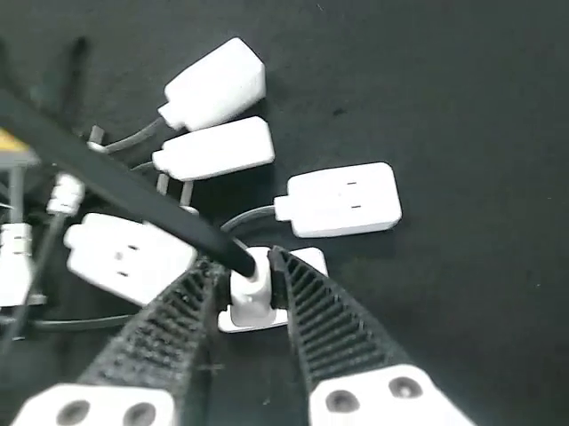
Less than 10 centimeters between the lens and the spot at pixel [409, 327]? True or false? False
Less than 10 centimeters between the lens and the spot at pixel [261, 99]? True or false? False
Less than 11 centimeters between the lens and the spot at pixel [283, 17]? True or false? False
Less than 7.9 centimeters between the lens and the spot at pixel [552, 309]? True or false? False
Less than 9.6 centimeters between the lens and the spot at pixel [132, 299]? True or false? False
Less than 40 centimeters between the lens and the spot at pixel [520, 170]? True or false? True
